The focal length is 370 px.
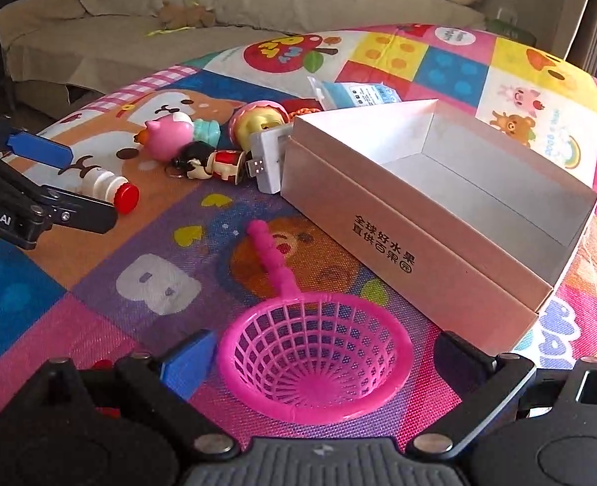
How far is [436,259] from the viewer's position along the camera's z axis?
195 mm

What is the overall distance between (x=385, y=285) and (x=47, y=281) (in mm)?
218

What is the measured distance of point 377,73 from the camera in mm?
482

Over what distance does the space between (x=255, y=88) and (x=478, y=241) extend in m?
0.41

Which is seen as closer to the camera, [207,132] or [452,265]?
[452,265]

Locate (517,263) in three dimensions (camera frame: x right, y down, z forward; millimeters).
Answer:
(107, 10, 159)

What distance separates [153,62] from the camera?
88.9 cm

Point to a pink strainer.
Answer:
(313,357)

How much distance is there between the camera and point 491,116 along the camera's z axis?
445 millimetres

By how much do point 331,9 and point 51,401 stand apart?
1383 mm

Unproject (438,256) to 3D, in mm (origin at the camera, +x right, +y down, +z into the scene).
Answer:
(76, 7, 193)

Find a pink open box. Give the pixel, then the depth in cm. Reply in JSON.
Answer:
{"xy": [423, 252], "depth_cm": 20.0}

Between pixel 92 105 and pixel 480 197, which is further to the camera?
pixel 92 105

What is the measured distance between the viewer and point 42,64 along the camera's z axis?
4.000 feet

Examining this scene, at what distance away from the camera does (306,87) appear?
1.590 feet

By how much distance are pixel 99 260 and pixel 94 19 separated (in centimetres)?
209.2

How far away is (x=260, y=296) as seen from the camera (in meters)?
0.21

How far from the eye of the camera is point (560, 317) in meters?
0.22

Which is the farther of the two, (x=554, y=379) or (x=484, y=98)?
(x=484, y=98)
